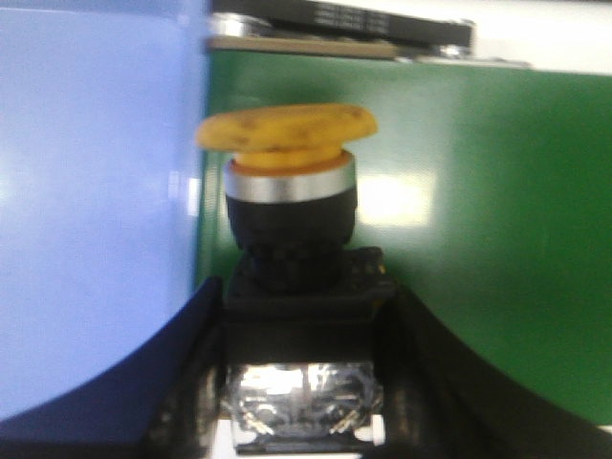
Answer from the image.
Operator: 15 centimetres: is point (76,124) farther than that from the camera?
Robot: yep
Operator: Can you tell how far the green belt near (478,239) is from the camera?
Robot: about 20.0 centimetres
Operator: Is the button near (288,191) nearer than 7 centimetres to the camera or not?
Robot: nope
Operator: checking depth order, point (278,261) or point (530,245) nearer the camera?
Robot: point (278,261)
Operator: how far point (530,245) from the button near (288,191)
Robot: about 14.5 centimetres
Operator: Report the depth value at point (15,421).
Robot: about 6.2 centimetres
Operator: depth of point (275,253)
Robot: about 10.0 centimetres
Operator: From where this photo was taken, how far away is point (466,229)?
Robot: about 20.0 centimetres
